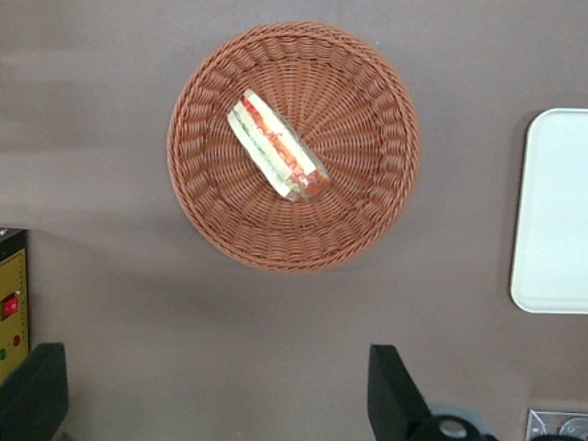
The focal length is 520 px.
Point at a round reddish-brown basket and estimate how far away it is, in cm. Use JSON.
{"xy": [363, 128], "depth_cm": 63.2}
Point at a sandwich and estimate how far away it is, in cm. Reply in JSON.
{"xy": [276, 148], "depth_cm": 55.1}
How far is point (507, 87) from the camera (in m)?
0.631
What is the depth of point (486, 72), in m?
0.629
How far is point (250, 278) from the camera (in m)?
0.686
